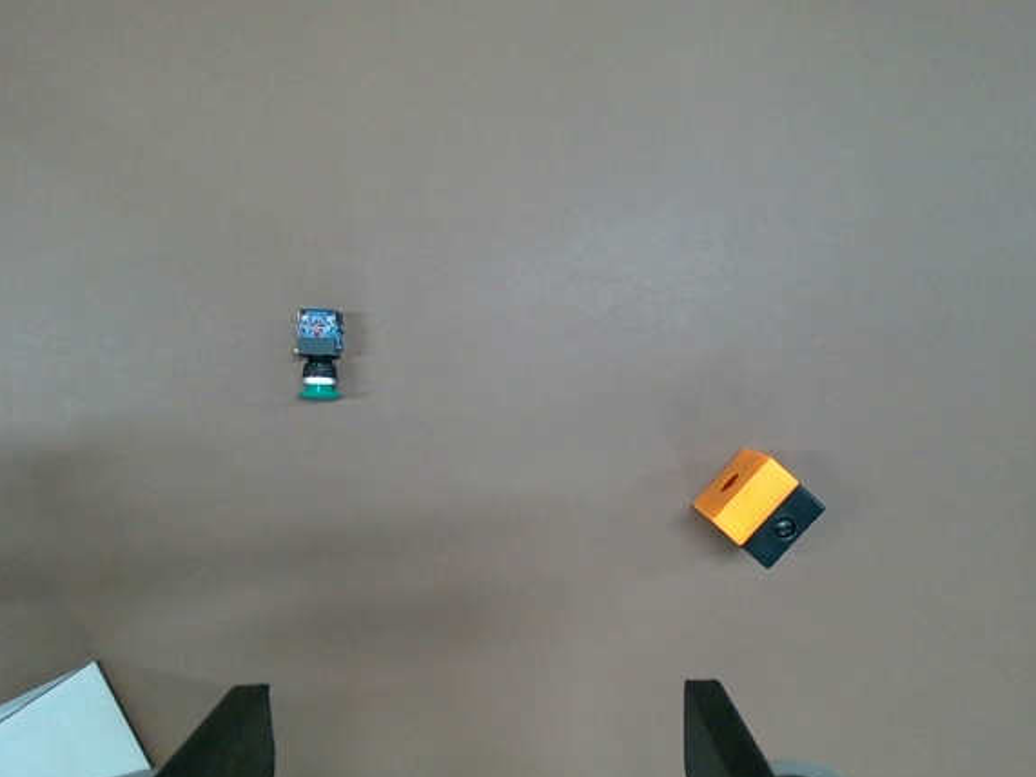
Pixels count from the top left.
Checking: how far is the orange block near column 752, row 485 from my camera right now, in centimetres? ~58.0 centimetres
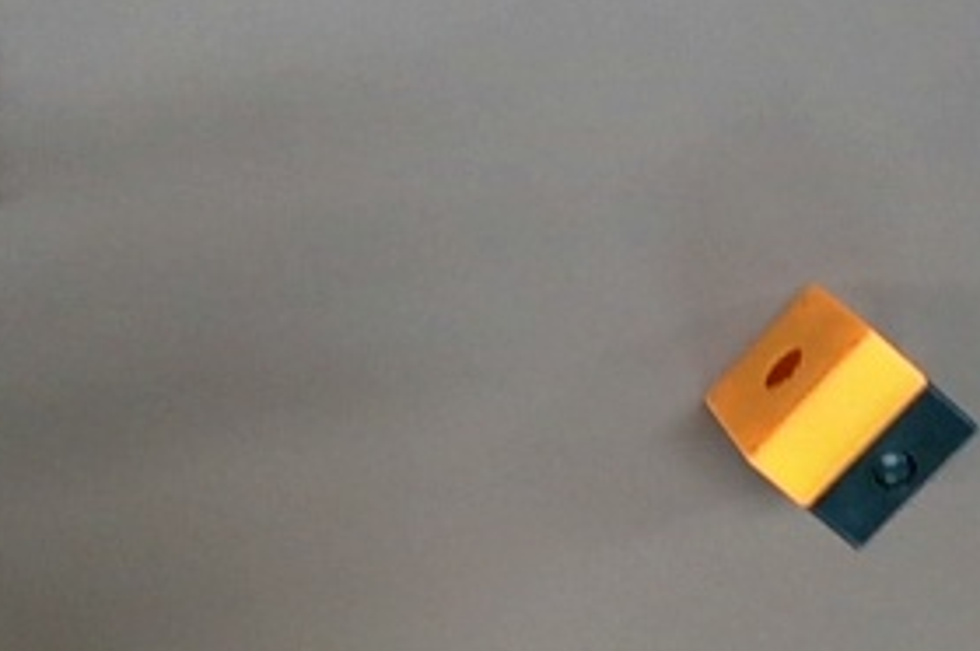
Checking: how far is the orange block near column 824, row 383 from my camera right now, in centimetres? ~53.9 centimetres
